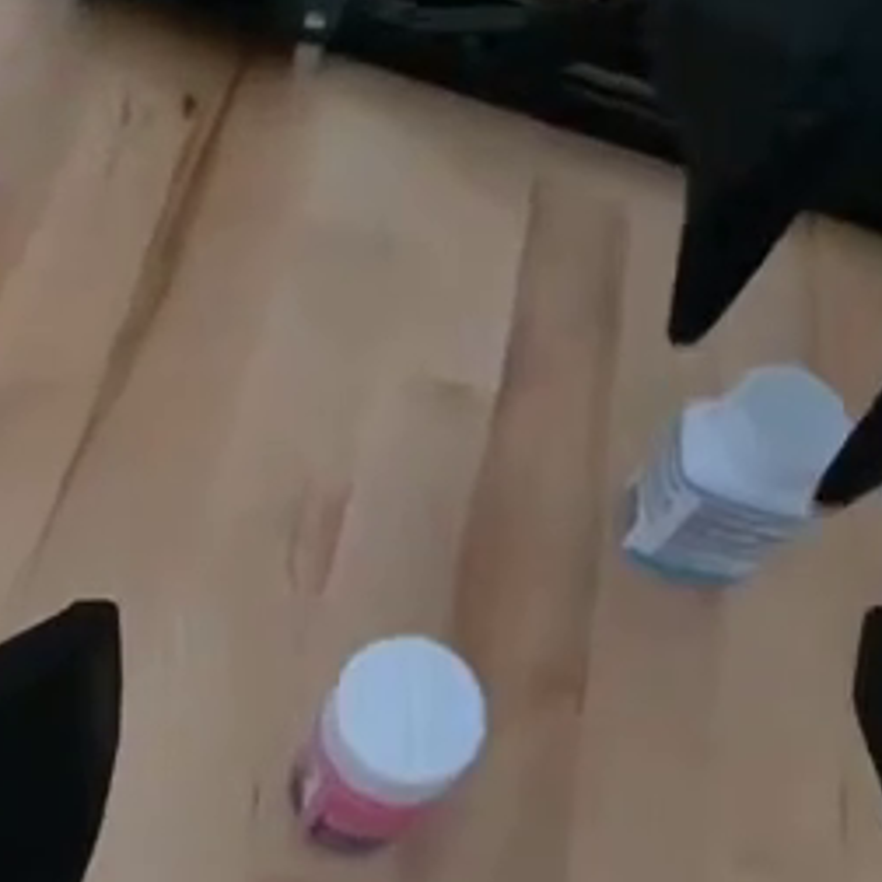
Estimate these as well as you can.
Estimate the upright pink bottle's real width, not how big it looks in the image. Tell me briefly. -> Just about 1.5 inches.
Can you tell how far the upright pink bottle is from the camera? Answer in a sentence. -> I'd say 10.7 inches.
